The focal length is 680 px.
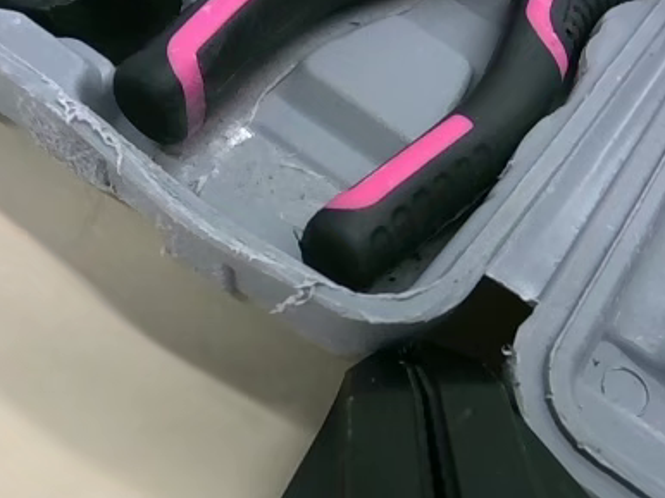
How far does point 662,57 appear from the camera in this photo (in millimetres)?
116

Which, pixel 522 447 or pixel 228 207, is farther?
pixel 228 207

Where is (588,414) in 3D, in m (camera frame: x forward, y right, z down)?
(0.077, 0.030, 0.019)

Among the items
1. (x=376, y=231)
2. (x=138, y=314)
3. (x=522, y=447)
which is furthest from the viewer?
(x=138, y=314)

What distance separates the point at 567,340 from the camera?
0.081 metres

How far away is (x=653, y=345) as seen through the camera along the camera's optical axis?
0.328 ft

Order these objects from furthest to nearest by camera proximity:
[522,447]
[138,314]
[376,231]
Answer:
[138,314]
[376,231]
[522,447]

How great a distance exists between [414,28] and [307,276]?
0.214 feet

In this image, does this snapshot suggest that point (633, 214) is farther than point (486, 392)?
Yes

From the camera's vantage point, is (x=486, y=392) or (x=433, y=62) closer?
(x=486, y=392)

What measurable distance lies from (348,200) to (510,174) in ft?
0.081

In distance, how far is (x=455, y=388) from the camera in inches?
2.93

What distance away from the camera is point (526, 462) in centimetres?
6.3

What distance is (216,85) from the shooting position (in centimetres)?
10.3

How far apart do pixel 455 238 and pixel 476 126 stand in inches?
0.79

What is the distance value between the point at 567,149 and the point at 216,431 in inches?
2.63

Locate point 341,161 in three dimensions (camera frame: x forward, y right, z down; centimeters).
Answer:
(11.2, 0.1, -1.4)

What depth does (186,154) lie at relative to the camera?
0.109 m

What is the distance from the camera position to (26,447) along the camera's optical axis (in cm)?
9.8

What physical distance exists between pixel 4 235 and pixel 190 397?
0.139ft

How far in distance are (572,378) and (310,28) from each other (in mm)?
74

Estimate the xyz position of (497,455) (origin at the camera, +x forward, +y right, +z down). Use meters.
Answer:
(0.064, 0.016, 0.020)

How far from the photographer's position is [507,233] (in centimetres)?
8.8
